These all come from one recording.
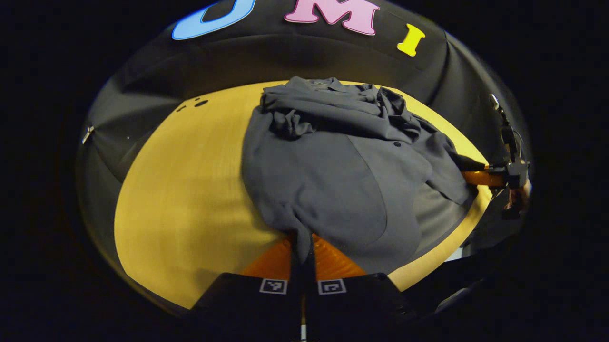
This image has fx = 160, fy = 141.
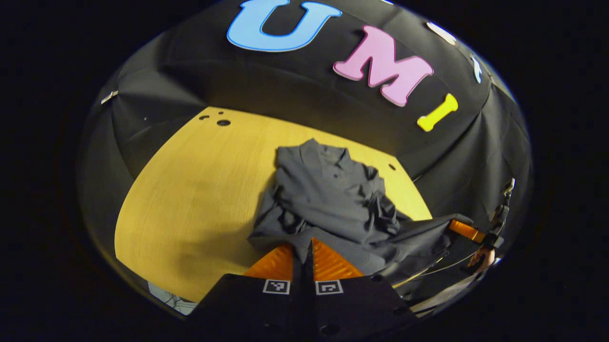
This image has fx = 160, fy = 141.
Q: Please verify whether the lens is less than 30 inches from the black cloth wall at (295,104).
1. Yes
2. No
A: 1
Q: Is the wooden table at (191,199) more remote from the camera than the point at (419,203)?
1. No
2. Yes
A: 1
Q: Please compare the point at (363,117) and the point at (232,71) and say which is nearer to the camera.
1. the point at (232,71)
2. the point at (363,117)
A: 1
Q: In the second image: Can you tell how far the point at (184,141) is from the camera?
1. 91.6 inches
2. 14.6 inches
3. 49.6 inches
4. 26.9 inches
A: 2
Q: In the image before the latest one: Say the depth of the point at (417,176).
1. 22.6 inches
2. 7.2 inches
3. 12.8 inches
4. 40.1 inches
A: 2
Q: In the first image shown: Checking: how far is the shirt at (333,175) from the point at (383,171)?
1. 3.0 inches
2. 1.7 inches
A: 1
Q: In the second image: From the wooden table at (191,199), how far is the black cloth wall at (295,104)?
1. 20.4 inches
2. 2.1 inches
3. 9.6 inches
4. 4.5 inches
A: 1
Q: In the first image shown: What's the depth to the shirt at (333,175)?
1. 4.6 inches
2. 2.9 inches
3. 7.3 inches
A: 3
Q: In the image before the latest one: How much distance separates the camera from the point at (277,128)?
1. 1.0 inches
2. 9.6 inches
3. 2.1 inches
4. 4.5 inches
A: 2
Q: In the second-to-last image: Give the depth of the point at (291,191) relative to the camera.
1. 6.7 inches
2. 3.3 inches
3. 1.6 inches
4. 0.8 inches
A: 1
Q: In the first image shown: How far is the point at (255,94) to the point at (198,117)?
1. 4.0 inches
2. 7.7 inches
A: 2
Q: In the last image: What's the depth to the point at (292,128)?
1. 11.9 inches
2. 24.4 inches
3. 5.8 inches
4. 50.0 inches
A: 2
